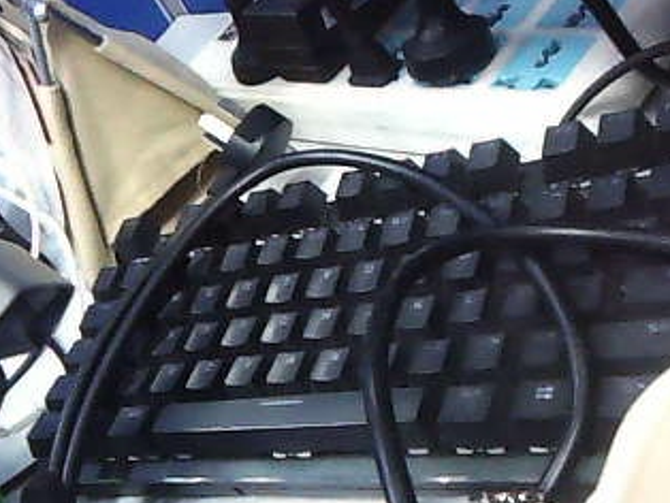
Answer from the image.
(1) What's the range from the camera to the black keyboard @ 440,322 in centimeters?
Solution: 32.6cm
(2) Which lies at a shorter distance from the camera: the power strip @ 483,22 or pixel 587,442?
Solution: pixel 587,442
(3) Which of pixel 553,99 and pixel 233,90 is at the greater distance from the camera?
Solution: pixel 233,90
(4) How much more distant than pixel 308,352 is pixel 235,233 in centimeters?
Solution: 6.9cm
(5) Which is farther from the spot the photo was taken from, pixel 651,105 or pixel 82,233?
Solution: pixel 82,233
(6) How much distance lies between pixel 82,233 and the power strip @ 483,22, point to point in centimeters?
Solution: 21.3cm
